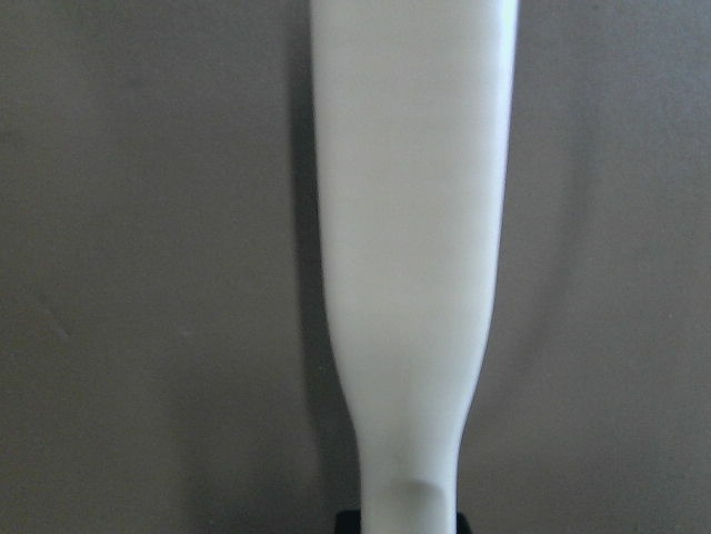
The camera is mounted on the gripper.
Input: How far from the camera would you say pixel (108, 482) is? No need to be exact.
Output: 8 inches
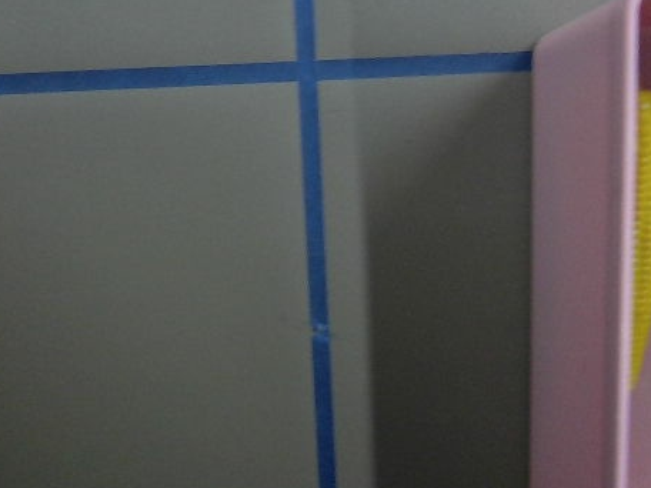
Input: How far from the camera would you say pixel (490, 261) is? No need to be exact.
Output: 14 inches
